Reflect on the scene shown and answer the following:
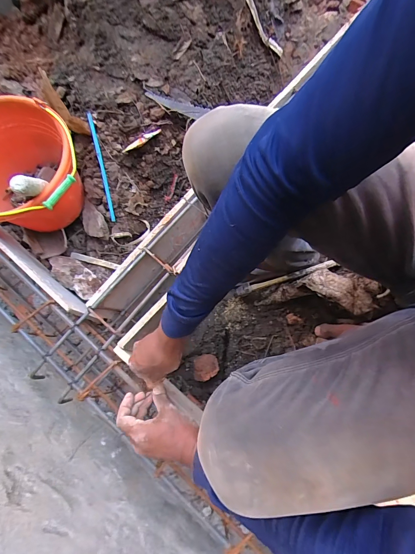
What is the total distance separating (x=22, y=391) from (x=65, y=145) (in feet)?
1.54

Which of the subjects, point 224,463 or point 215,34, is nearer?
point 224,463

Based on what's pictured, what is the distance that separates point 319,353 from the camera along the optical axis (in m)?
0.32

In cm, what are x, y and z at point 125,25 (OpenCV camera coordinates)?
(-20.6, -63.5, 73.0)

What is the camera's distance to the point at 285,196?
24.2 cm

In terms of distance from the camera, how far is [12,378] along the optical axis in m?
0.53

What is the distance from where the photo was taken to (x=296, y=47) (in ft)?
2.97

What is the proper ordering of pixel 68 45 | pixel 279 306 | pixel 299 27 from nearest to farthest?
pixel 279 306, pixel 68 45, pixel 299 27

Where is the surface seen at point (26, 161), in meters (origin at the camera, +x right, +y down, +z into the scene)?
(-0.440, -0.280, 0.702)

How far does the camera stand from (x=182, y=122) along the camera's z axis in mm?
721

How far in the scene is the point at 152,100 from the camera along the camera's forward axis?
0.71 m

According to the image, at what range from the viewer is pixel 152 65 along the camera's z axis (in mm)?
712

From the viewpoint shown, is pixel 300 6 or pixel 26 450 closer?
pixel 26 450

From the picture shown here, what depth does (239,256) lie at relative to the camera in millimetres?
295

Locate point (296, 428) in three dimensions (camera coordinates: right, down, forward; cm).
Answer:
(8.0, 13.7, 26.1)

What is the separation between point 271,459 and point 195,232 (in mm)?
578

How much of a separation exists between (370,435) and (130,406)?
34.8cm

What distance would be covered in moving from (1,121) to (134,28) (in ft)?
1.31

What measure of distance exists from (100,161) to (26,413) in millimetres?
556

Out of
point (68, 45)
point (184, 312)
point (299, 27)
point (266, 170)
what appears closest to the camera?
point (266, 170)

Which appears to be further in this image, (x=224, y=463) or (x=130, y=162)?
(x=130, y=162)

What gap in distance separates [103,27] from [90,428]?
3.085 ft

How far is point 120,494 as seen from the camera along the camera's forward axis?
0.48 m
